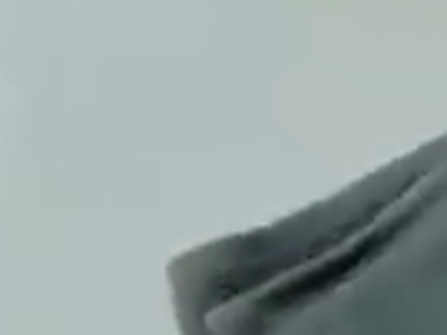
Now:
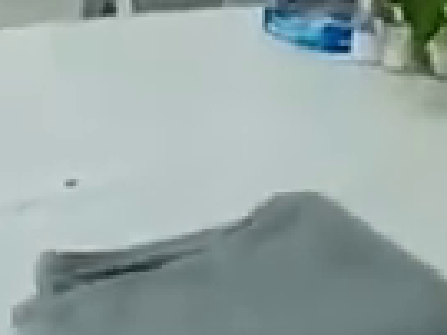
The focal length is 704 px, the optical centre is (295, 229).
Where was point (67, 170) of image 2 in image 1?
out of view
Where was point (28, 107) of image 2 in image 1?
out of view
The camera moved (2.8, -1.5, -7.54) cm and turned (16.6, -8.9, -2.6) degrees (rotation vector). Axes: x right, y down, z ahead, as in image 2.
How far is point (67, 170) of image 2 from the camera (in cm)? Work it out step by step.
In image 1: out of view, so can't triangulate
Depth by eye ≈ 54.1 cm
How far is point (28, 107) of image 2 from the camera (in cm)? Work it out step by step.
In image 1: out of view, so can't triangulate
Depth by eye ≈ 67.0 cm
